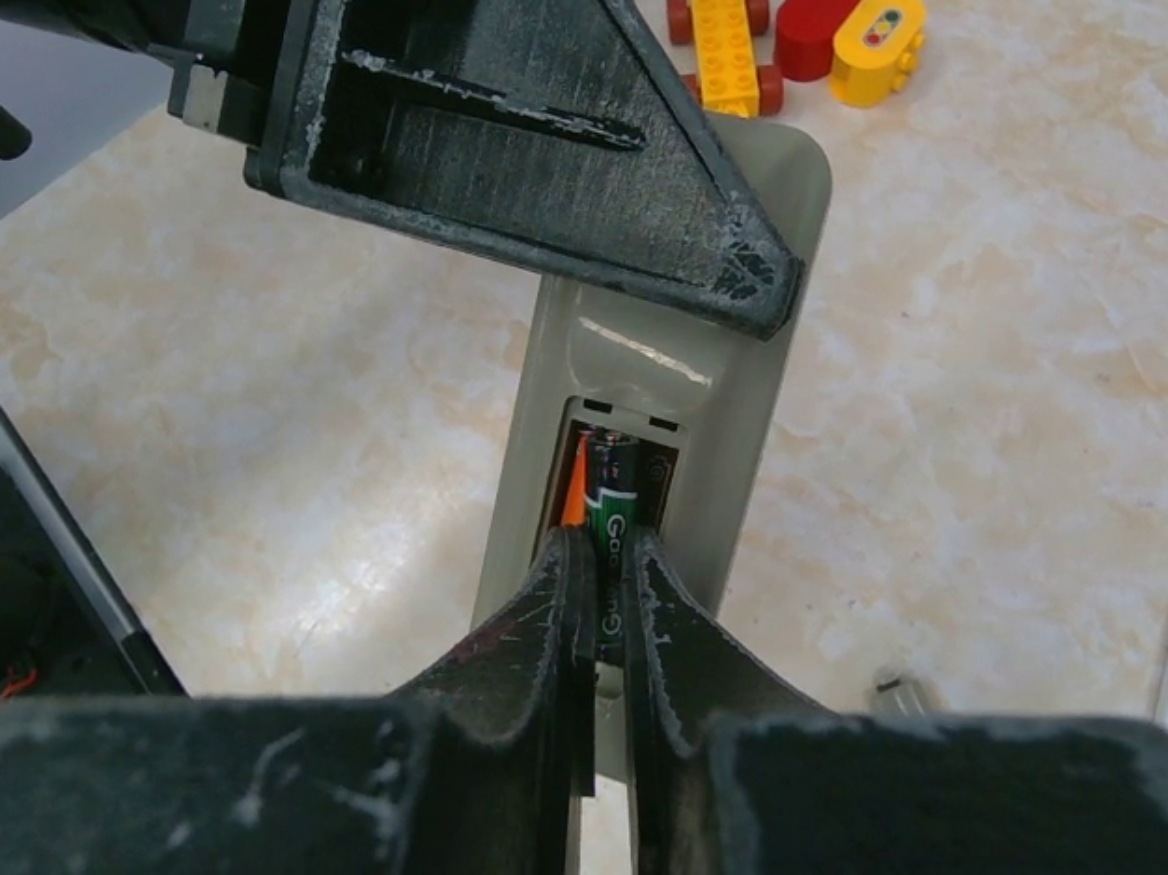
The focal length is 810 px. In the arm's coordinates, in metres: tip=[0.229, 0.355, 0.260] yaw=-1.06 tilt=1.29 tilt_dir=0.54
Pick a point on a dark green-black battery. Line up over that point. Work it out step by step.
Dark green-black battery: pixel (611, 446)
Going straight down, the gripper lands at: (670, 691)
Offset right in the picture: about 0.001 m
Offset up in the picture: about 0.016 m
Picture right, in the arm's axes = (cos(yaw), sin(yaw)) = (cos(-1.06), sin(-1.06)) = (0.489, -0.872)
Picture up, in the arm's axes = (-sin(yaw), cos(yaw)) = (0.872, 0.489)
Move = offset right * picture right + offset up * picture up = 0.001 * (0.489, -0.872) + 0.016 * (0.872, 0.489) = (0.014, 0.007) m
Goal = tip + move = (0.229, 0.355) + (0.014, 0.007) = (0.243, 0.362) m
Distance to move = sqrt(0.014^2 + 0.007^2) = 0.016 m
Lined up already (within 0.02 m)? 0.016 < 0.02, so yes
